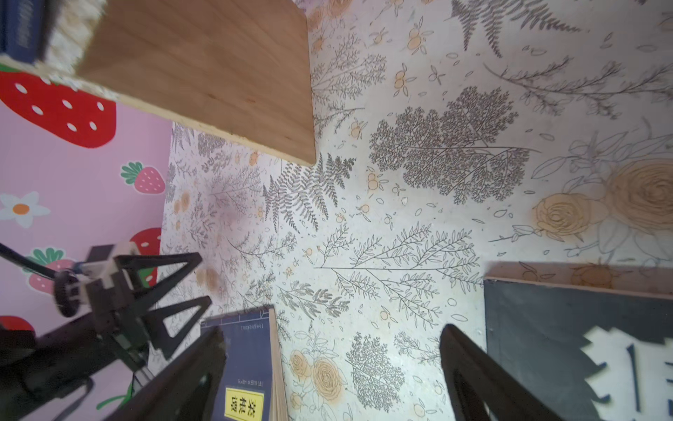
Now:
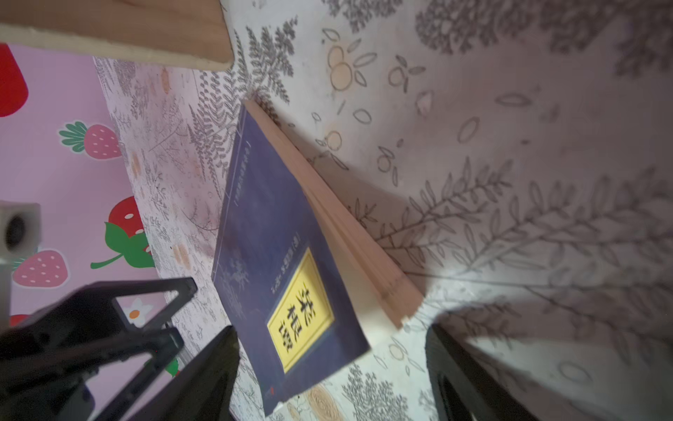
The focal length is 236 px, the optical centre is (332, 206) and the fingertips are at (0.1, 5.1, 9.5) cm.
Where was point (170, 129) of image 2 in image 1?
[243, 185]
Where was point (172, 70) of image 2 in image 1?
[263, 154]
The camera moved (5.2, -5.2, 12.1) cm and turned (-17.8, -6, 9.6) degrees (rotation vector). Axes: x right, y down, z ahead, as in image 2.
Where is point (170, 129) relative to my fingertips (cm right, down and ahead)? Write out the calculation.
In image 1: (243, 185)
Lens distortion: small
With the camera's turn undone = (243, 185) rotated by (17.8, 6, -9.6) degrees = (257, 123)
Shift in x = 257 − 170 = 87 px
Pixels from centre = 257 − 332 = -75 px
Depth = (focal length × move right − pixels from centre × move ahead) / shift = (236 × 5.2 − (-75) × 12.1) / 87 = (1227.2 − (-907.5)) / 87 = 2134.7 / 87 = 24.5 cm
Right of the camera ≈ -16.8 cm
Down from the camera ≈ -7.4 cm
From the fingertips = (right, down, depth) − fingertips = (-16.8, -7.4, 24.5) − (0.1, 5.1, 9.5) = (-16.9, -12.5, 15.0) cm
Between the fingers? no
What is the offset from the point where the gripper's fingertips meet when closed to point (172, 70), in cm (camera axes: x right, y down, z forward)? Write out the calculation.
In image 1: (263, 154)
Lens distortion: small
With the camera's turn undone = (263, 154) rotated by (17.8, 6, -9.6) degrees = (268, 84)
Shift in x = 268 − 172 = 96 px
Pixels from centre = 268 − 332 = -64 px
Depth = (focal length × move right − pixels from centre × move ahead) / shift = (236 × 5.2 − (-64) × 12.1) / 96 = (1227.2 − (-774.4)) / 96 = 2001.6 / 96 = 20.8 cm
Right of the camera ≈ -14.1 cm
Down from the camera ≈ -11.2 cm
From the fingertips = (right, down, depth) − fingertips = (-14.1, -11.2, 20.8) − (0.1, 5.1, 9.5) = (-14.2, -16.3, 11.3) cm
Between the fingers? no
